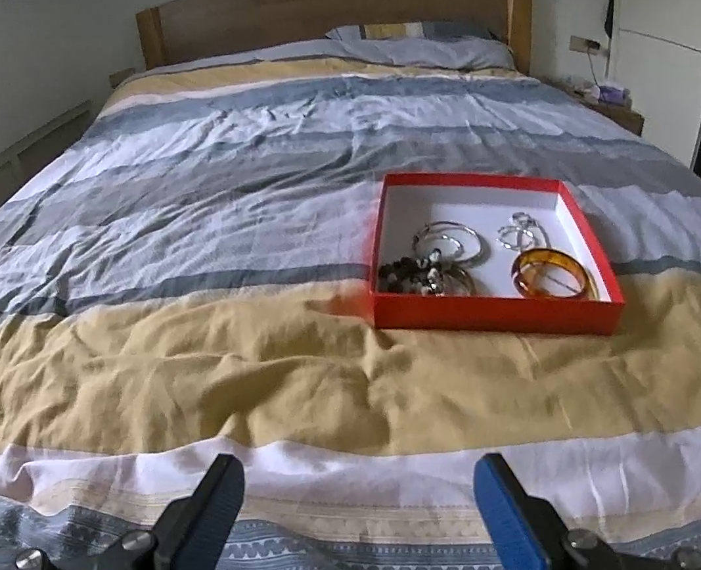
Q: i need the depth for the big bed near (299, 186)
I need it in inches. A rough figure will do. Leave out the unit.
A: 20
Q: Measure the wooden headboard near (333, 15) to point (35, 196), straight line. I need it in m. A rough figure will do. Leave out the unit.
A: 1.44
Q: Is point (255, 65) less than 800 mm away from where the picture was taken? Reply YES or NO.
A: NO
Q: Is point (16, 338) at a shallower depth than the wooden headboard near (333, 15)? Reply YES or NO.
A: YES
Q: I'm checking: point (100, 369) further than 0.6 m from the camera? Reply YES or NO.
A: NO
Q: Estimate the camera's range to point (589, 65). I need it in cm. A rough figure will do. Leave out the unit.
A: 160
